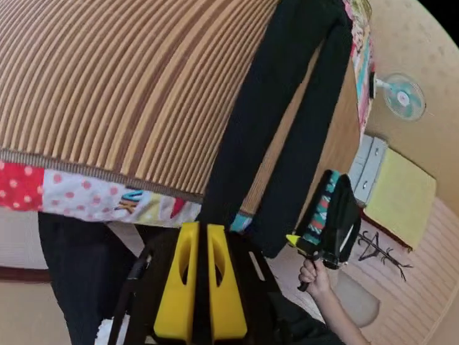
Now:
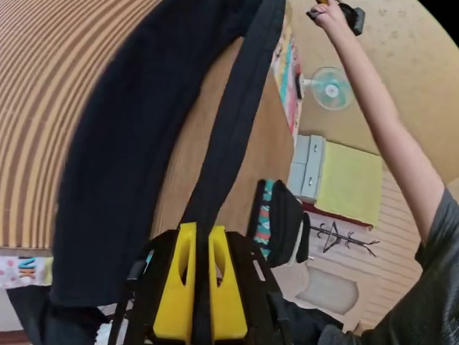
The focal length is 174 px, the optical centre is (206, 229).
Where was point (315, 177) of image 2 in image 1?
[370, 182]
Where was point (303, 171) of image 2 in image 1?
[360, 173]
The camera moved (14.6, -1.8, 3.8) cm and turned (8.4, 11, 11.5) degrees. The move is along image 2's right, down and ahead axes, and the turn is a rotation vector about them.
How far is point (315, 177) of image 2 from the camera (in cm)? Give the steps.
Match in image 1: (370, 182)
Lens distortion: too large to triangulate
Depth by eye ~ 168.7 cm
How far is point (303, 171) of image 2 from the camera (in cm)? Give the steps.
Match in image 1: (360, 173)
Lens distortion: too large to triangulate
Depth by eye ~ 175.5 cm
